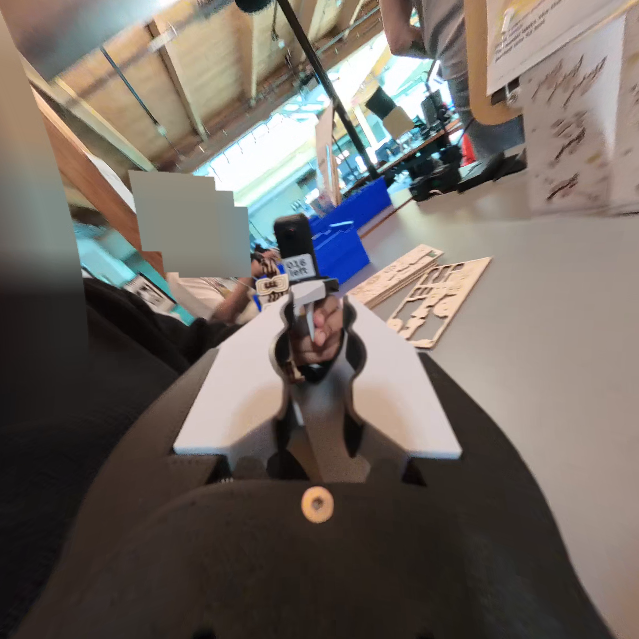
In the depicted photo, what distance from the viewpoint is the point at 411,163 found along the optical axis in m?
2.681

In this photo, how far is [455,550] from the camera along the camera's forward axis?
0.146ft

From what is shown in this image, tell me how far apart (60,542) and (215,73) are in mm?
6159

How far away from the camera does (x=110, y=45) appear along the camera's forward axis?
290.2 cm

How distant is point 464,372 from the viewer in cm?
23.3

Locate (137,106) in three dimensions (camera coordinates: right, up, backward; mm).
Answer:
(-2660, 3118, -3928)

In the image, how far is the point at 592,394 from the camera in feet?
0.541

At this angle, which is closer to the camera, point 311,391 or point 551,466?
point 551,466

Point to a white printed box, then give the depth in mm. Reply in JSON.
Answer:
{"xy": [580, 138], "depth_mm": 280}

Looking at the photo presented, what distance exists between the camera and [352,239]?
604mm

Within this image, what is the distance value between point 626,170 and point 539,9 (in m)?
0.205

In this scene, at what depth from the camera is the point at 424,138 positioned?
7.949ft

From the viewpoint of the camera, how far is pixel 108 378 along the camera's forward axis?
235 mm

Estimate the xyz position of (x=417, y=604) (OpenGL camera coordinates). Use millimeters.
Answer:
(14, -42, -39)

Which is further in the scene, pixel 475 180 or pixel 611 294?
pixel 475 180

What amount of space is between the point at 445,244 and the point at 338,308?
0.285m

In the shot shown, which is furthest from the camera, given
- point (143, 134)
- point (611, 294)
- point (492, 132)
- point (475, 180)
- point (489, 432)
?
point (143, 134)

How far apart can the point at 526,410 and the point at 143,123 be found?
603.7 cm

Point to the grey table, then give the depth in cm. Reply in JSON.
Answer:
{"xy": [518, 311], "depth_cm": 25.1}
